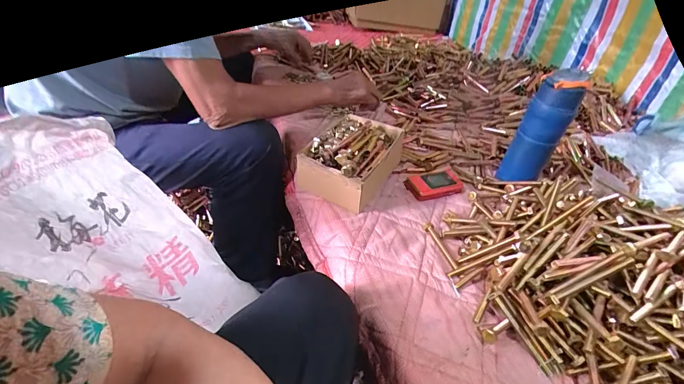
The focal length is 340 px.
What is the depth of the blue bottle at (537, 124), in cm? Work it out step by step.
Edge pixels: (572, 69), (515, 181)
Physical span ≈ 23.8 cm
Span in the image = √((572 − 515)² + (181 − 69)²) = 126 px
Depth = focal length × physical span ÷ span in the image = 340 × 23.8 ÷ 126 = 64.2 cm
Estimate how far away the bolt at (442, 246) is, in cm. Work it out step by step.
Edge pixels: (425, 223), (457, 268)
Physical span ≈ 8.7 cm
Span in the image = √((457 − 425)² + (268 − 223)²) = 55 px
Depth = focal length × physical span ÷ span in the image = 340 × 8.7 ÷ 55 = 53.8 cm
